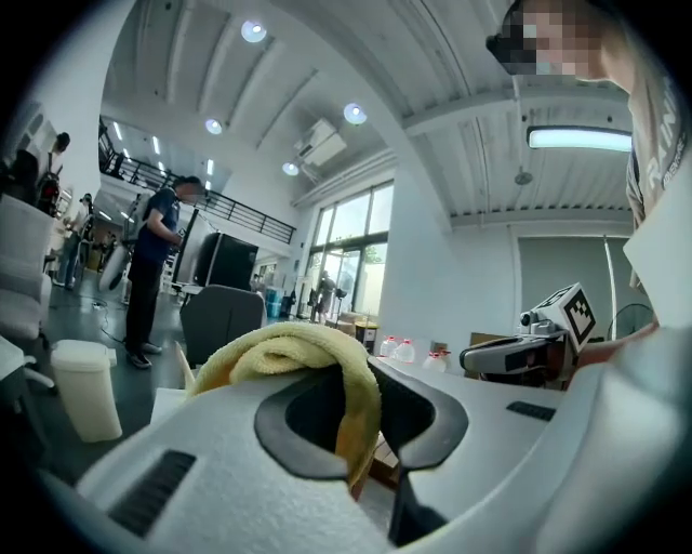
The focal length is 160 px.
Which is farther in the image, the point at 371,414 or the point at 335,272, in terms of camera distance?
the point at 335,272

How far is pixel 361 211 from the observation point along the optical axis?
184.60 inches

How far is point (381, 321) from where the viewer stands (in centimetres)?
320.6

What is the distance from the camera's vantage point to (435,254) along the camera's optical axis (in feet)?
9.074

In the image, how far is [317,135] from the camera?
11.993 ft

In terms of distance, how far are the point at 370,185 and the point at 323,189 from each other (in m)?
1.647

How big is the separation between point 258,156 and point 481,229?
7.035 metres

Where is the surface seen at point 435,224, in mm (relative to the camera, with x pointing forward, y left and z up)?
(2861, -1602, 1006)

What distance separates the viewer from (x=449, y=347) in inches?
89.02

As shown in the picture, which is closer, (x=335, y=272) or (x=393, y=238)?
(x=393, y=238)

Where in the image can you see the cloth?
(287, 352)

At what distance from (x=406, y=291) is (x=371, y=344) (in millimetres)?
1199

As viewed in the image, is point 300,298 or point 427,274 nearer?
point 427,274

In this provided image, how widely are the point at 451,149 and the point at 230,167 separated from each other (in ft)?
20.620

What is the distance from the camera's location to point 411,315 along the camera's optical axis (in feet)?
9.258

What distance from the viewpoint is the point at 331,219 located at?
5511 millimetres

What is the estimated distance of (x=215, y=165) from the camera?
3788 millimetres

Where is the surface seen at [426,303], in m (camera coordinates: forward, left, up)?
(2.689, -1.307, -0.463)
